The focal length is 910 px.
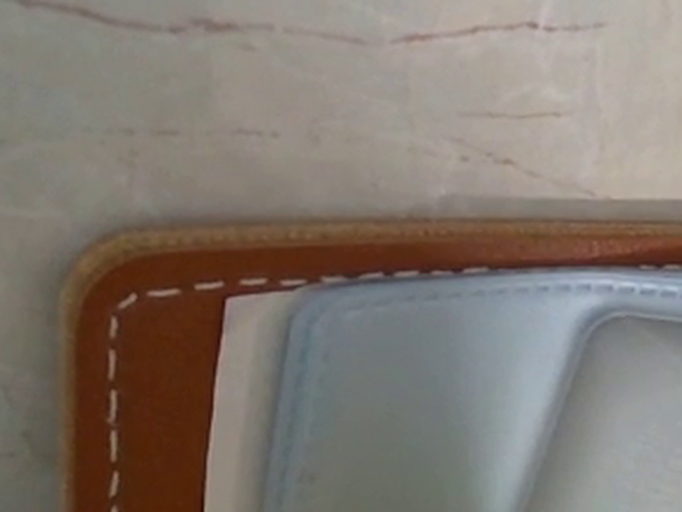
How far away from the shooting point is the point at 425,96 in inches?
2.55

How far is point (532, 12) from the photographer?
65mm

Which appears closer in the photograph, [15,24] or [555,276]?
[15,24]

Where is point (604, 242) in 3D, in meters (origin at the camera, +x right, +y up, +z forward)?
(0.022, 0.001, 0.075)

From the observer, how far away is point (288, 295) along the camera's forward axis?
2.57 inches

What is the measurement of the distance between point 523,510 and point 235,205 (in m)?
0.04

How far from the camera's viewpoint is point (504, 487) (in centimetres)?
8.0

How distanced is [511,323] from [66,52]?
0.04 metres

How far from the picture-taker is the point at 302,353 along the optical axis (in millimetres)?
67

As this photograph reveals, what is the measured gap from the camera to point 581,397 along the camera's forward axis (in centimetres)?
7.9

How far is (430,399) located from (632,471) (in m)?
0.03

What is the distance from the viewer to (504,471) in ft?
0.26

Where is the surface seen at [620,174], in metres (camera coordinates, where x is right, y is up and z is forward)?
(0.024, 0.007, 0.075)

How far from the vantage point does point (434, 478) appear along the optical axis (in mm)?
77

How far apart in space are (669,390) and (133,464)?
4.7cm

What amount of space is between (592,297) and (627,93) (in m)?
0.02

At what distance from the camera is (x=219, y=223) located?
6.3 centimetres

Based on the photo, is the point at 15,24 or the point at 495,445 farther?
the point at 495,445

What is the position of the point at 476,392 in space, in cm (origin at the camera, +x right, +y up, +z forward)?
(1.1, -1.1, 7.5)
